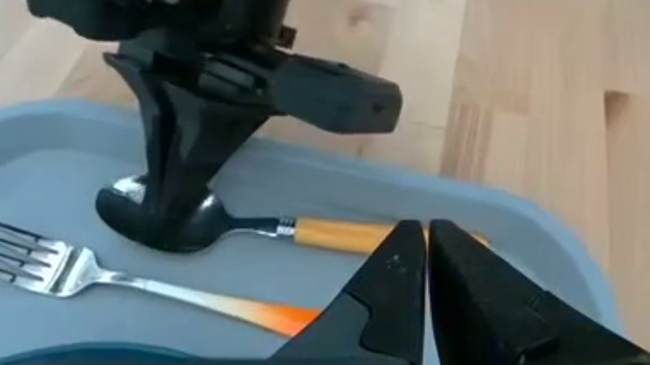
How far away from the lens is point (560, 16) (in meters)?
0.363

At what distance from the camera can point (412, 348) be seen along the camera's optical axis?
61 mm

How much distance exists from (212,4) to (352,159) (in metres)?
0.110

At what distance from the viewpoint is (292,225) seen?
285 mm

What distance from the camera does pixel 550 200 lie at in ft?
0.953

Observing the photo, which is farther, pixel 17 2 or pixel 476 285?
pixel 17 2

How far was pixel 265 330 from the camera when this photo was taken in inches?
10.35

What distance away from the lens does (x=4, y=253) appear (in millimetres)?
293

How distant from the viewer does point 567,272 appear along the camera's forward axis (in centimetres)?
25.4

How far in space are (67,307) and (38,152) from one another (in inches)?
3.90

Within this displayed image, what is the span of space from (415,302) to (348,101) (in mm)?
133

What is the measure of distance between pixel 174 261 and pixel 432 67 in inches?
7.53

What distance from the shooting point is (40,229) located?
0.982 ft

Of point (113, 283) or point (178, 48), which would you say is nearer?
point (178, 48)

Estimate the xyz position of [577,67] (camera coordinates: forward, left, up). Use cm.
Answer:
(33.8, -16.3, 7.4)

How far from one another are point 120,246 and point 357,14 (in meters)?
0.210

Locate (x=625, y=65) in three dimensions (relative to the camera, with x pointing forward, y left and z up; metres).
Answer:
(0.337, -0.195, 0.075)

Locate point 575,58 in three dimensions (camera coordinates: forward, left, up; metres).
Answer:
(0.343, -0.164, 0.081)

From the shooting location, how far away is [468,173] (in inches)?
11.92

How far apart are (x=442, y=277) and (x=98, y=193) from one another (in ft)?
0.829

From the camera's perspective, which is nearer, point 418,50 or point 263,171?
point 263,171

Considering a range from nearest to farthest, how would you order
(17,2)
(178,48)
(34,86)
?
(178,48) → (34,86) → (17,2)

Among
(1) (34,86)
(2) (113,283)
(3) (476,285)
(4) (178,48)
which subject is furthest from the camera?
(1) (34,86)
